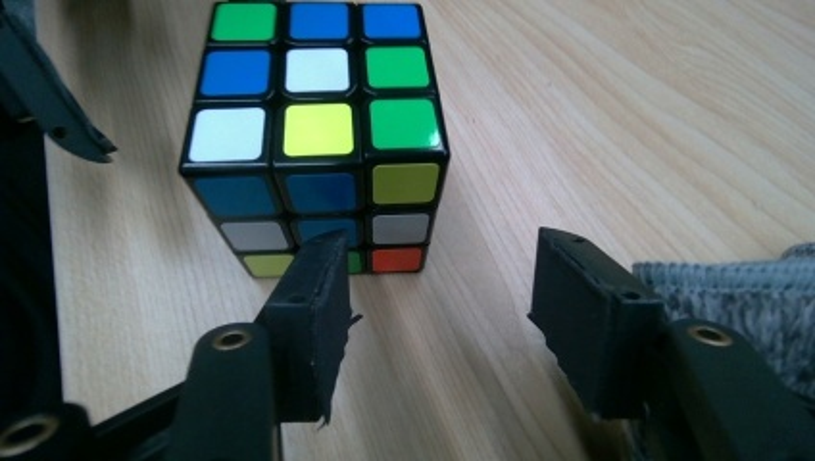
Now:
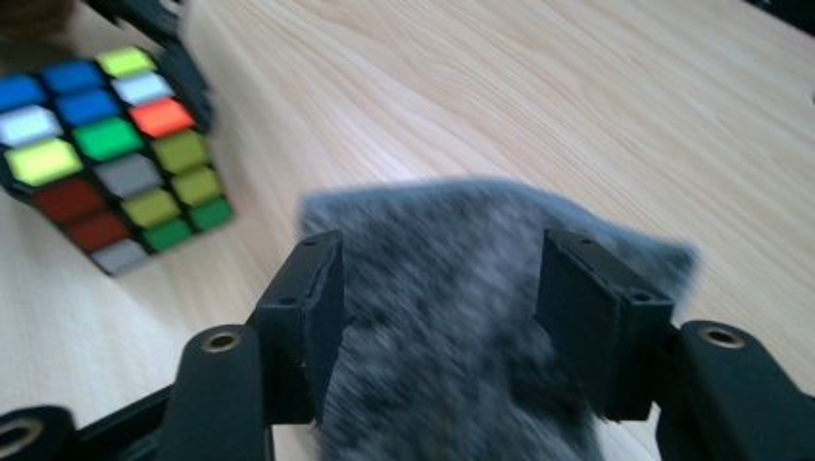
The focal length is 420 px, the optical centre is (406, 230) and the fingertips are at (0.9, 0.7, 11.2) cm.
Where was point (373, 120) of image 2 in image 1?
[612, 117]
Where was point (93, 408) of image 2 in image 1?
out of view
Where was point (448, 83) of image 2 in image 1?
[703, 72]
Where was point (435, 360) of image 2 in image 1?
out of view
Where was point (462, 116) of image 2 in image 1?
[730, 120]
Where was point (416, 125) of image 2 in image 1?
[669, 129]
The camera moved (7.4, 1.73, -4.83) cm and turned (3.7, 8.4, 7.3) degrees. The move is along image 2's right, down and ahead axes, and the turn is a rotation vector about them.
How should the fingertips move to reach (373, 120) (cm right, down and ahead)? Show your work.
Same point in image 1: (612, 117)
Lens distortion: small
With the camera's turn undone = (612, 117) rotated by (-3.7, -8.4, -7.3) degrees = (525, 131)
Disparity in x = 525 − 373 = 152 px
Pixels from centre = 525 − 406 = 119 px
Depth = (focal length × move right − pixels from centre × move ahead) / disparity = (420 × 7.4 − 119 × (-4.83)) / 152 = (3108 − (-574.77)) / 152 = 3682.77 / 152 = 24.2 cm
Right of the camera = (x − centre x) × depth / focal length = (373 − 406) × 24.2 / 420 = -1.9 cm
Down from the camera = (y − centre y) × depth / focal length = (120 − 230) × 24.2 / 420 = -6.3 cm
From the fingertips = (right, down, depth) − fingertips = (-1.9, -6.3, 24.2) − (0.9, 0.7, 11.2) = (-2.8, -7.0, 13.0) cm
Between the fingers? no
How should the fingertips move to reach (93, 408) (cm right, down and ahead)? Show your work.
Same point in image 1: out of view, so can't triangulate
Depth ≈ 14.5 cm
Right of the camera ≈ -11.0 cm
Down from the camera ≈ 6.2 cm
From the fingertips = (right, down, depth) − fingertips = (-11.0, 6.2, 14.5) − (0.9, 0.7, 11.2) = (-11.9, 5.5, 3.3) cm
Between the fingers? no
